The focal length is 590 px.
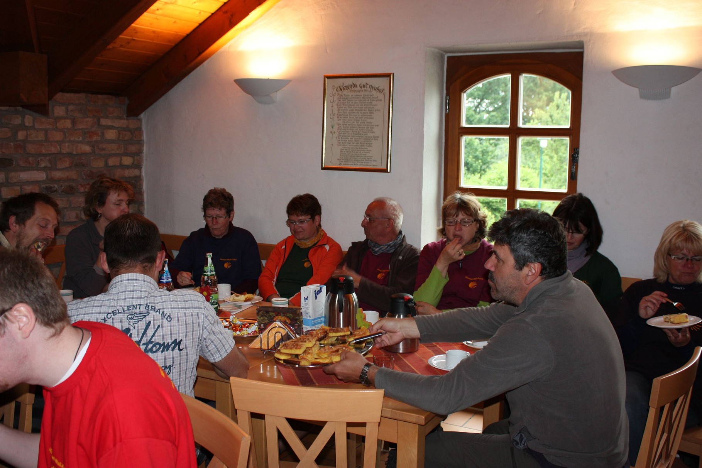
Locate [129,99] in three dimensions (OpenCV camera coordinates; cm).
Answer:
(-176, -107, 468)

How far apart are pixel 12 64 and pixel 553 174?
337 centimetres

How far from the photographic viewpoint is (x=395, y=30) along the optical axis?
149 inches

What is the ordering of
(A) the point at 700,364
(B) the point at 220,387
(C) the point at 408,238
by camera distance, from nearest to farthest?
(B) the point at 220,387 < (A) the point at 700,364 < (C) the point at 408,238

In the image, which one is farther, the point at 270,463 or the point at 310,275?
the point at 310,275

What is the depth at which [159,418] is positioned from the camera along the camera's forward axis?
112 centimetres

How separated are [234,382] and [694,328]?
6.56 ft

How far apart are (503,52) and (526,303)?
7.72 feet

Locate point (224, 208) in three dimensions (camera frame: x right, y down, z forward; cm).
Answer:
(-82, -17, 383)

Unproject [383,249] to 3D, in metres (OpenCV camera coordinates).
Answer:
(0.19, 0.09, 3.46)

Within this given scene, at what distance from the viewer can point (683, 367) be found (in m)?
1.84

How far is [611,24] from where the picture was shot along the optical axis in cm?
324

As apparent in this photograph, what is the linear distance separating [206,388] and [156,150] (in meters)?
3.09

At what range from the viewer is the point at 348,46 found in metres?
3.96

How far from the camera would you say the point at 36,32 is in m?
3.52

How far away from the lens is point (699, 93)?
3086 mm

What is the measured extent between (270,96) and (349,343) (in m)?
2.56

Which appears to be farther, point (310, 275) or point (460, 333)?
point (310, 275)

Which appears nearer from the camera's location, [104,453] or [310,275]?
[104,453]

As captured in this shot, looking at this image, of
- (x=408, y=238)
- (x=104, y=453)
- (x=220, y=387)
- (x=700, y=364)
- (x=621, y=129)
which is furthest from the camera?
(x=408, y=238)

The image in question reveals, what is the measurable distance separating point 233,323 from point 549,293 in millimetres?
1311

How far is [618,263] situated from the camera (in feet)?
11.0

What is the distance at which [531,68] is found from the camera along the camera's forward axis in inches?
142
